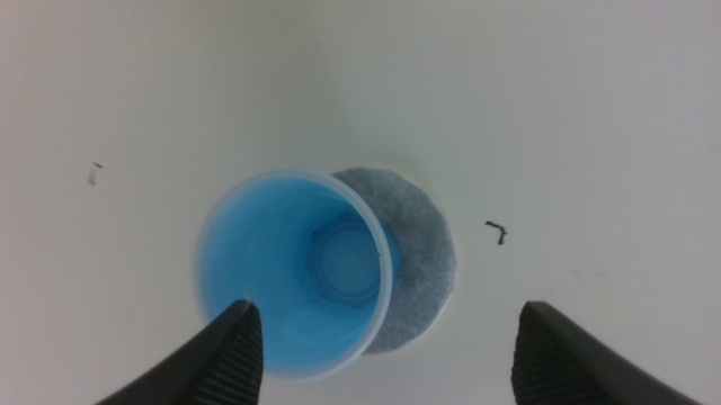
Is the empty cup still farther away than 0.29 meters along the line the tool tip is pointing? Answer yes or no. Answer: No
Would lining up on the empty cup mean heading right? Answer yes or no. Answer: No
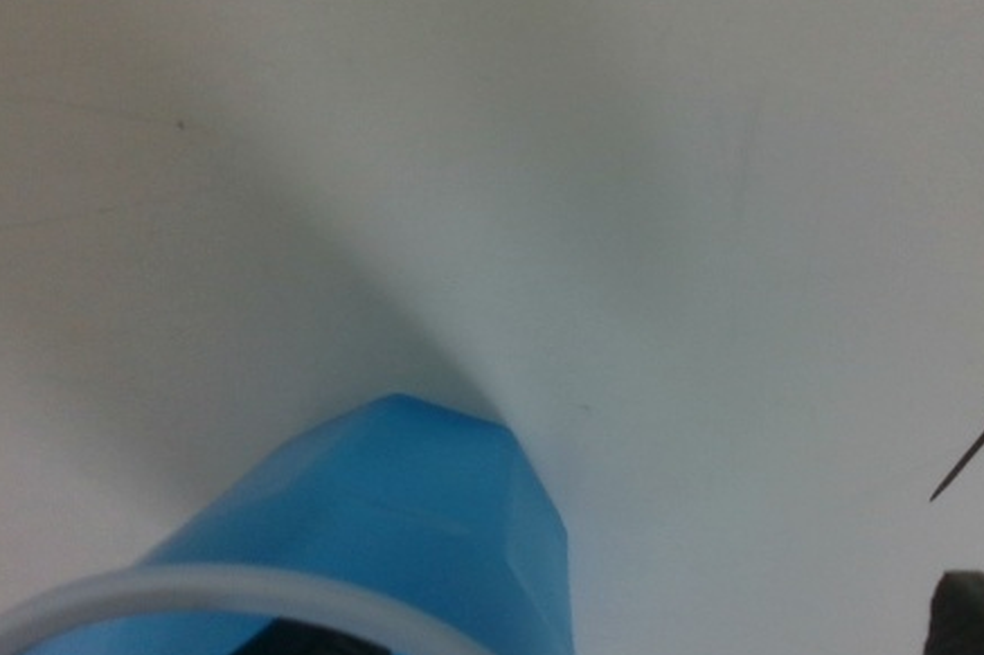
Would lining up on the cup @ <388, 554> mean heading right? Answer yes or no. Answer: No
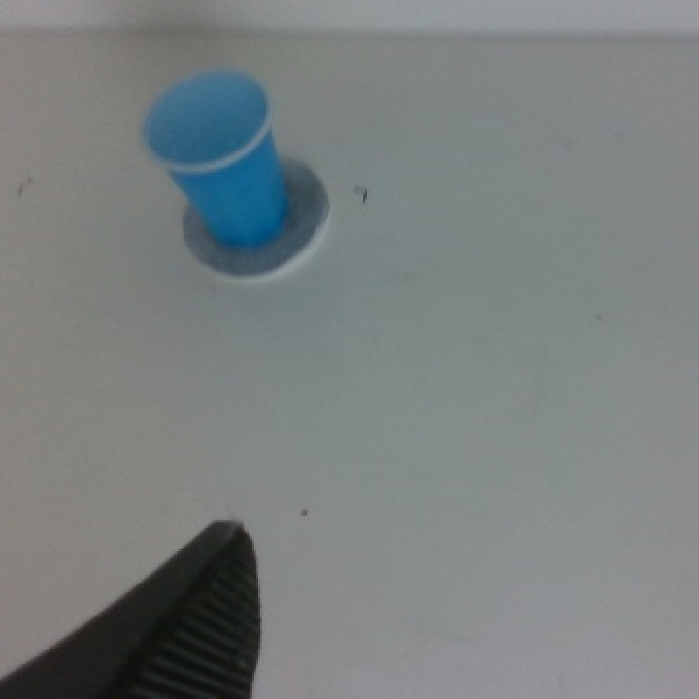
Would lining up on the cup @ <222, 152> mean heading right? Answer yes or no. Answer: No
